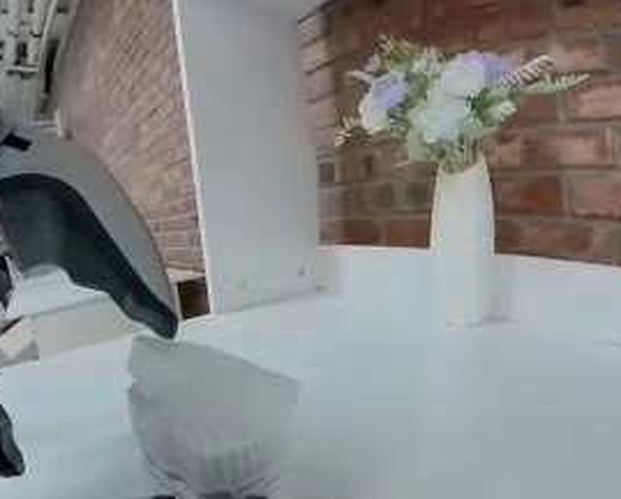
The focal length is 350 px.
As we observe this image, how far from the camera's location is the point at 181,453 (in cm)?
9.7

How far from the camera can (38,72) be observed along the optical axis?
96.33 inches

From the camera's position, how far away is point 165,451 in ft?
0.335

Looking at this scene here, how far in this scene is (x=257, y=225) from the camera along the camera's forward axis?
0.564 m

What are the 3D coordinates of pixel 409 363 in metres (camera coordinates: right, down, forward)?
(0.098, 0.104, 0.326)

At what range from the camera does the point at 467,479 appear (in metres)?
0.170

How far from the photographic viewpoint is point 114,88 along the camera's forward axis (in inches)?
60.16

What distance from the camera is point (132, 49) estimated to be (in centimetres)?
131.3

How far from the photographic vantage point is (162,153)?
4.112 feet

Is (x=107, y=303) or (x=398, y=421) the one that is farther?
(x=107, y=303)

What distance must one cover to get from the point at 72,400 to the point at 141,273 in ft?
0.724

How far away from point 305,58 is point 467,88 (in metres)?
0.472

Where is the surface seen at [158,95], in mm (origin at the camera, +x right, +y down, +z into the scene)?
(-534, -599, 1210)

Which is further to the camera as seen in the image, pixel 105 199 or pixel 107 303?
pixel 107 303

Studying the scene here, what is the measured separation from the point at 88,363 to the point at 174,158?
100.3cm

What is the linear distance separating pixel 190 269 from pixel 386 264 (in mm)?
859

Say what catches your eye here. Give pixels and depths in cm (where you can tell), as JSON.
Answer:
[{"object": "swab container", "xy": [208, 460], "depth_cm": 8.5}, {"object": "white table", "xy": [578, 430]}, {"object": "brick wall", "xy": [619, 42]}]

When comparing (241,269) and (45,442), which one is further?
(241,269)
